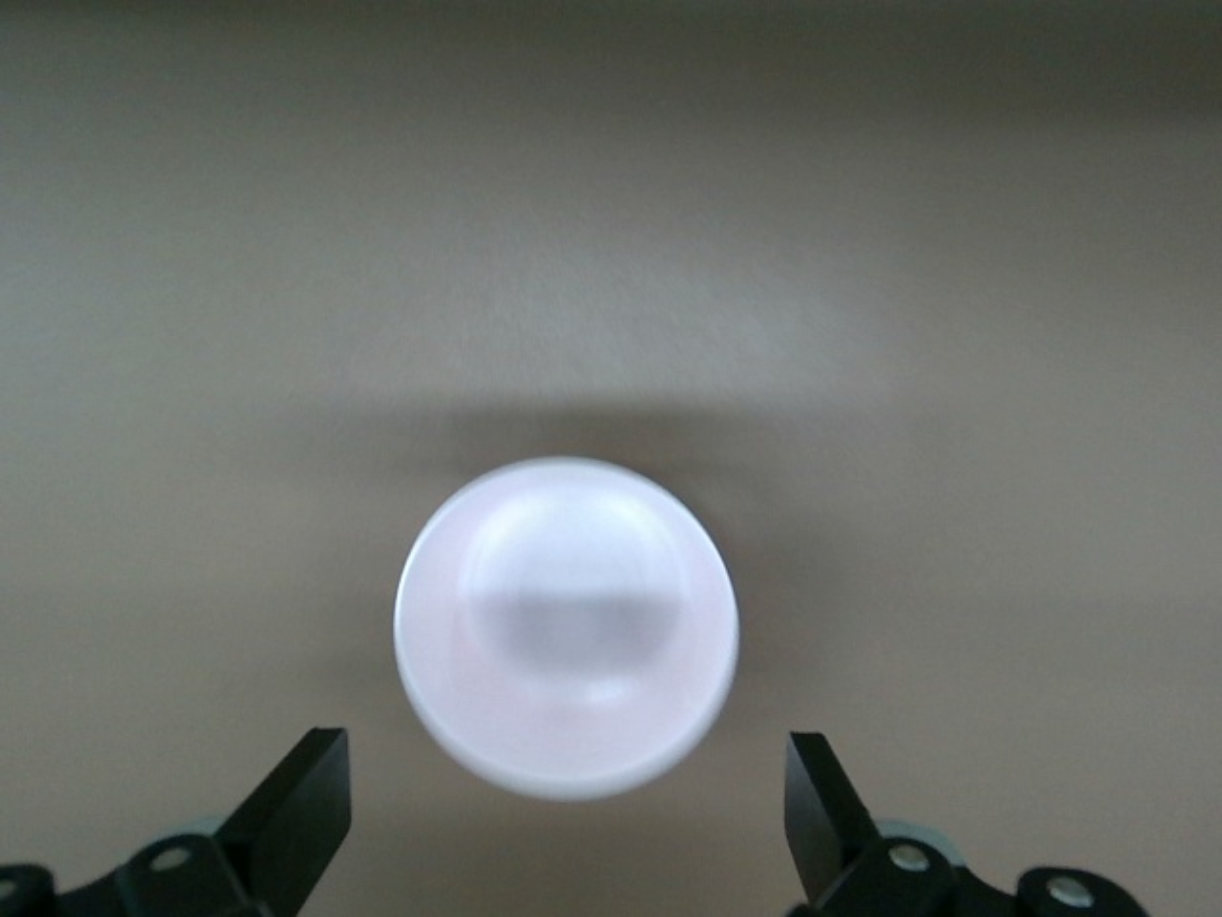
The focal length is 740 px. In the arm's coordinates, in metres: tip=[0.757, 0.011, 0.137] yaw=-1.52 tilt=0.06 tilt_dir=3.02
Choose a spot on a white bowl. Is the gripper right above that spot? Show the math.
White bowl: at (566, 619)
Going straight down, the gripper lands at: (595, 572)
Gap right in the picture: about -0.012 m
Gap up in the picture: about -0.020 m
Picture right, in the arm's axes = (cos(yaw), sin(yaw)) = (cos(-1.52), sin(-1.52)) = (0.051, -0.999)
Picture up, in the arm's axes = (-sin(yaw), cos(yaw)) = (0.999, 0.051)
Move = gap right * picture right + gap up * picture up = -0.012 * (0.051, -0.999) + (-0.020) * (0.999, 0.051) = (-0.021, 0.011) m
New position = tip + move = (0.757, 0.011) + (-0.021, 0.011) = (0.736, 0.022) m
Length of the move = sqrt((-0.021)^2 + 0.011^2) = 0.024 m
Lined up (within 0.02 m)? 0.024 >= 0.02, so no
